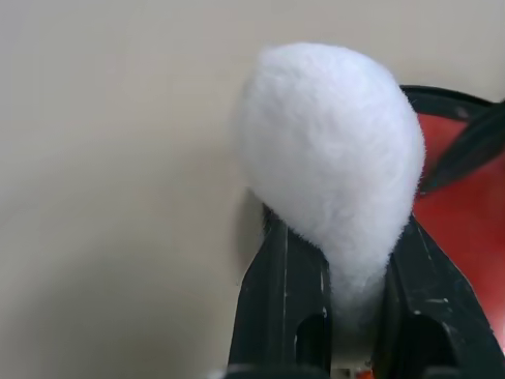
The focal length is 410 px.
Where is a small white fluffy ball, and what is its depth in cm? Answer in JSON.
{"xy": [330, 154], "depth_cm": 6.4}
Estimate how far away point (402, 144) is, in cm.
6.7
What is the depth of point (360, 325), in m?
0.069
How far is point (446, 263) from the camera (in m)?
0.066
